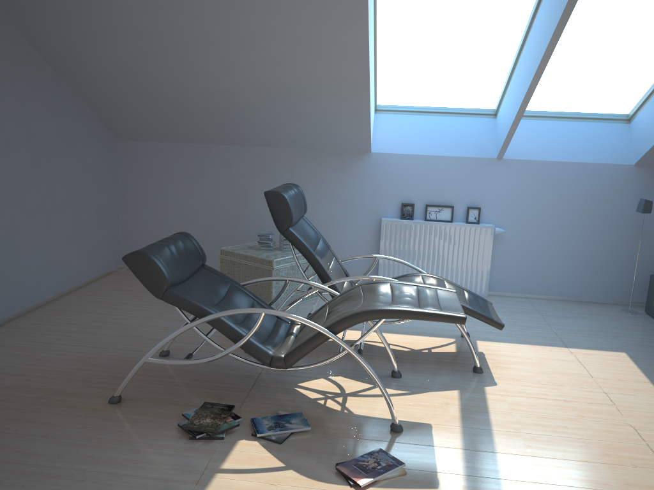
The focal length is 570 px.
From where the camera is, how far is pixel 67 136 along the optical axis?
5.46m

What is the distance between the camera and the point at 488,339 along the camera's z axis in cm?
488

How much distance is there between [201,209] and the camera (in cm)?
649

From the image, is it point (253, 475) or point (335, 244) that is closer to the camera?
point (253, 475)

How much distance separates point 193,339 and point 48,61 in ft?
9.23

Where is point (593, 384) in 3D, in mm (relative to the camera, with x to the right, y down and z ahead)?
(1899, 996, 4044)

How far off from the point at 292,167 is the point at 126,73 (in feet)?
6.49

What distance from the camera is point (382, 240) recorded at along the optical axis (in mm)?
6189

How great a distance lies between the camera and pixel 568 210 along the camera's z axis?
19.7 feet

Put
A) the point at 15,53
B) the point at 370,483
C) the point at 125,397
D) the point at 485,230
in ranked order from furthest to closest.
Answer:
the point at 485,230 → the point at 15,53 → the point at 125,397 → the point at 370,483

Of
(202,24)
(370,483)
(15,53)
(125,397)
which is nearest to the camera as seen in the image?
(370,483)

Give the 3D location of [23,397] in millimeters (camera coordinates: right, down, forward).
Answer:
(-1865, 937, 3485)

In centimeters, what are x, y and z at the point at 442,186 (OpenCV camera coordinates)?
(125, -63, 613)

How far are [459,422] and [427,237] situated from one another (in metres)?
2.96

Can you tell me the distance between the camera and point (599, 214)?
599 cm

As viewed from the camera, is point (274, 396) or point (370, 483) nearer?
point (370, 483)

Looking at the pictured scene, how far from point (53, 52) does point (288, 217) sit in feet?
8.71

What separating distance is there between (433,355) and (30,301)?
3.56 m

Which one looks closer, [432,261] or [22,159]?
[22,159]

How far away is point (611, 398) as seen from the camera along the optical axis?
12.6ft

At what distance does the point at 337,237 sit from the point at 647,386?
3.36 metres

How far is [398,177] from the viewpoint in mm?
6165

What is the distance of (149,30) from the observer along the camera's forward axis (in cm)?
448
